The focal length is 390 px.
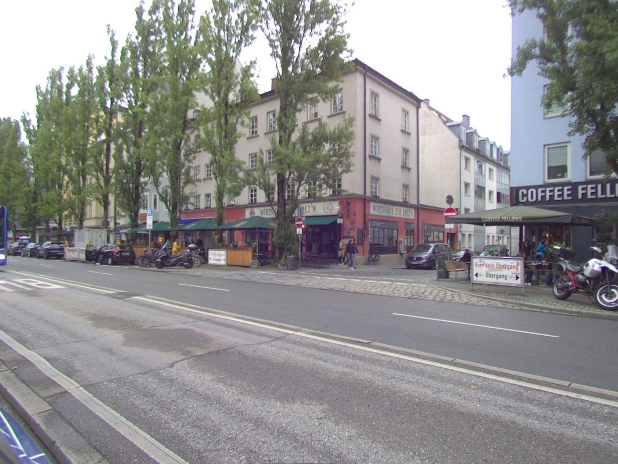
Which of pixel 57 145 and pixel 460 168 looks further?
pixel 57 145

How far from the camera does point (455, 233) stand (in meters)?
39.8

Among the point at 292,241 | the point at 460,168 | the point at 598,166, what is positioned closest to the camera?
the point at 598,166

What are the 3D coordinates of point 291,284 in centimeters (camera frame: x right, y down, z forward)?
(-65, 191, 1465)

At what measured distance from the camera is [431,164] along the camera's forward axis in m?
42.3

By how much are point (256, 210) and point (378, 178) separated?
11029 mm

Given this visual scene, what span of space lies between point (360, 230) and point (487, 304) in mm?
17208

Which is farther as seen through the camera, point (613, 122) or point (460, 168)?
point (460, 168)

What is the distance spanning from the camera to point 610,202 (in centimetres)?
1709

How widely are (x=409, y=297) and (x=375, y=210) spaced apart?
1753cm

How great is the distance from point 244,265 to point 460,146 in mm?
28293

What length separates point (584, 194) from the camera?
696 inches

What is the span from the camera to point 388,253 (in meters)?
29.9

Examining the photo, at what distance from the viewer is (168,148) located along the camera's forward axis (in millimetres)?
28078

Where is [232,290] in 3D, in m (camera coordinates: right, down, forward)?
(-2.47, 1.83, 12.55)

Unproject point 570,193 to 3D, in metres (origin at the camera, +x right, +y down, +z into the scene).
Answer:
(12.36, -1.76, 18.10)

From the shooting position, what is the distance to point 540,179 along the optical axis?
18.9 m

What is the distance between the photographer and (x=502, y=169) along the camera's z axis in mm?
51771

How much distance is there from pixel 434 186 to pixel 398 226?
1361 centimetres

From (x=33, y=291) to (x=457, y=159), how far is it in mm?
38848

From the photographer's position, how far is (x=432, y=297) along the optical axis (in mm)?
11005

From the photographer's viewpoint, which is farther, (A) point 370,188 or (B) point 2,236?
(A) point 370,188

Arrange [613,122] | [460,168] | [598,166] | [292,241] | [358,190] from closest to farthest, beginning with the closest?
1. [613,122]
2. [598,166]
3. [292,241]
4. [358,190]
5. [460,168]
